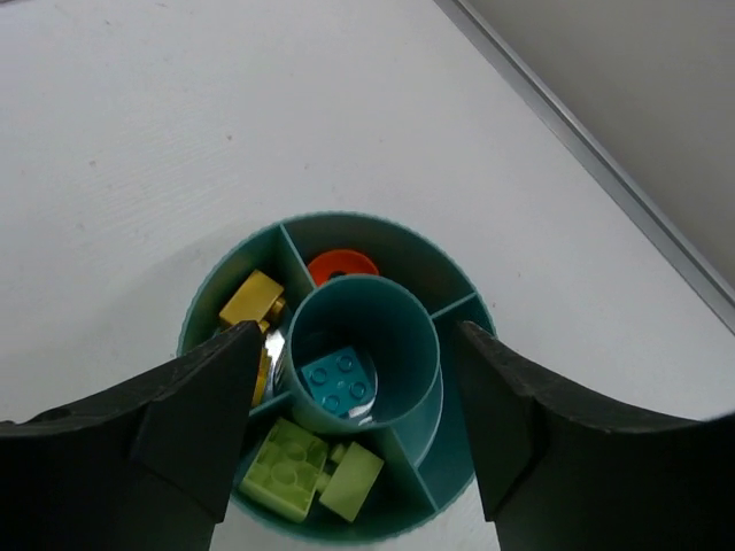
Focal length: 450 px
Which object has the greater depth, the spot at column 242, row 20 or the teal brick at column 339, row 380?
The spot at column 242, row 20
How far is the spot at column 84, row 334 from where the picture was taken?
~0.261m
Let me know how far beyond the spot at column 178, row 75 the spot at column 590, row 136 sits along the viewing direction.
~0.120m
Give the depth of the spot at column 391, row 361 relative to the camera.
~0.240m
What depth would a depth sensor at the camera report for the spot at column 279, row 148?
~0.338m
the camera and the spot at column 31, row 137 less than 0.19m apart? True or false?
False
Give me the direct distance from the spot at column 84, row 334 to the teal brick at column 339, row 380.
~0.154m
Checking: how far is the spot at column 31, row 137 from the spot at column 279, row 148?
~0.162m
